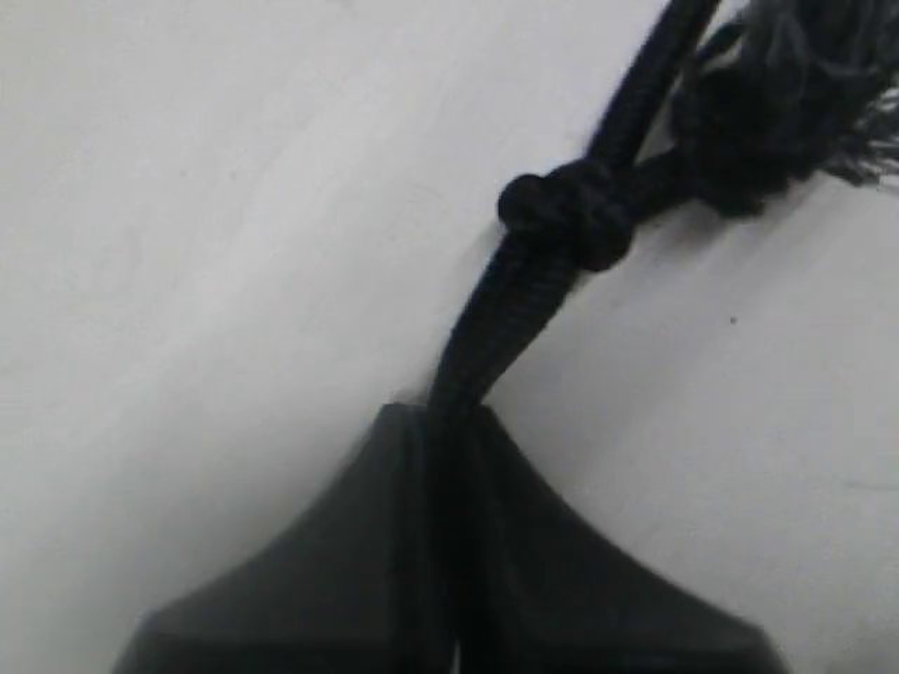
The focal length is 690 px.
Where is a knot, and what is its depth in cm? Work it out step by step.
Location: (572, 207)
Edges: (517, 178), (632, 236)
Apparent size = √((632 − 517)² + (236 − 178)²) = 129 px
True size ≈ 2.2 cm
Distance from the camera = focal length × true size / apparent size = 690 × 2.2 / 129 = 11.8 cm
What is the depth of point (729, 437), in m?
0.128
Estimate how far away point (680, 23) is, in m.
0.123
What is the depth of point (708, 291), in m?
0.129
